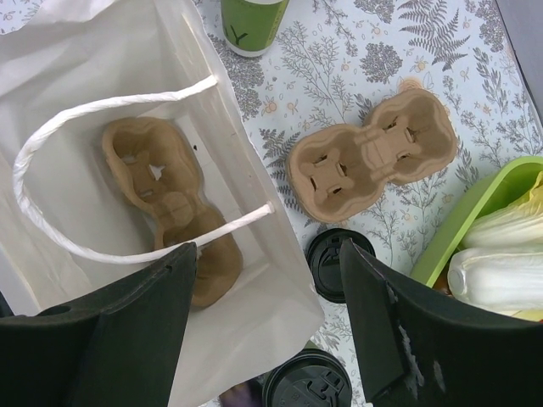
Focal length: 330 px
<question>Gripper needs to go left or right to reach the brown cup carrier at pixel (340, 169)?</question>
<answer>right</answer>
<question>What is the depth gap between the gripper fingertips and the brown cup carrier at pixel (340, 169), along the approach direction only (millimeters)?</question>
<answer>231 millimeters</answer>
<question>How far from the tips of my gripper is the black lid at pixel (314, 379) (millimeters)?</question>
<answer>230 millimeters</answer>
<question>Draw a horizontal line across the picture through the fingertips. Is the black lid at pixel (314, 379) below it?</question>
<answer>yes</answer>
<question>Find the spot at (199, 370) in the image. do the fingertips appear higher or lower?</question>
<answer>higher</answer>
